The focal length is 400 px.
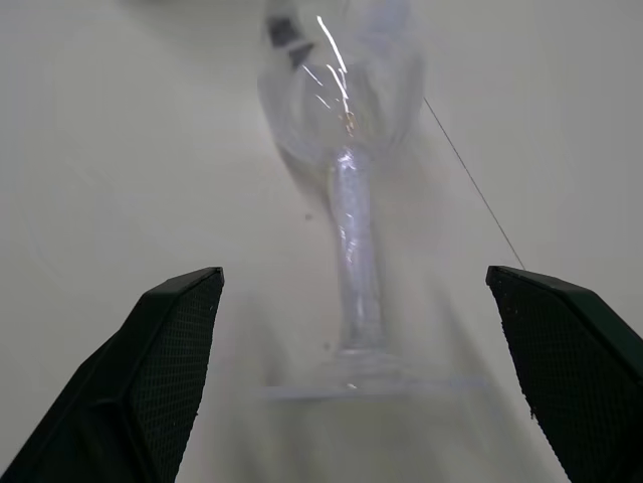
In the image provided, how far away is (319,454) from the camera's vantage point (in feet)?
0.500

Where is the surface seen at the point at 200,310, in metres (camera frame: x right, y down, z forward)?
(-0.023, 0.014, 0.086)

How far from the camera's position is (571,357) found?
0.230 ft

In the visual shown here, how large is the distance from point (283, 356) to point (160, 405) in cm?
10.2

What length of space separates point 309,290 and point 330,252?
22 millimetres

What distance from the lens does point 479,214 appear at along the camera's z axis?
0.216 meters

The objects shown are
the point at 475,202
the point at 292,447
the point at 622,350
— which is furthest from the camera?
the point at 475,202

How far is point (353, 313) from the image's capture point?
0.178 m

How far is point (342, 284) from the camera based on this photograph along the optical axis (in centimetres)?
18.3

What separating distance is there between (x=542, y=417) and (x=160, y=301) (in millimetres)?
77

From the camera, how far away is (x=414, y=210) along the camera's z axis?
0.681 feet

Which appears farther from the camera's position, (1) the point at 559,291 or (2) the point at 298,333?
(2) the point at 298,333

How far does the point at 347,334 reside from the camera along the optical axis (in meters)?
0.174

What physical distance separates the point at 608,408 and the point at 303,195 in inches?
6.05

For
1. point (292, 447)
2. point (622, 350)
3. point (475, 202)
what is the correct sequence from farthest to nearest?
1. point (475, 202)
2. point (292, 447)
3. point (622, 350)

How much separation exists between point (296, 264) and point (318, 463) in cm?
8.1

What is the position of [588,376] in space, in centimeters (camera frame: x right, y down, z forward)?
(4.7, 2.2, 6.6)

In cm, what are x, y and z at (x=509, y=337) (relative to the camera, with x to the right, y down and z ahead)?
(4.7, 2.2, 9.2)

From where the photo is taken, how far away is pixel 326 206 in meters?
0.199

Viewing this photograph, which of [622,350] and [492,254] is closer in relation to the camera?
[622,350]

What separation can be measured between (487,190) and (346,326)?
11.8 centimetres

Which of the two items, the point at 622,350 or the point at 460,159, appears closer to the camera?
the point at 622,350

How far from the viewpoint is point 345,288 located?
0.599 ft
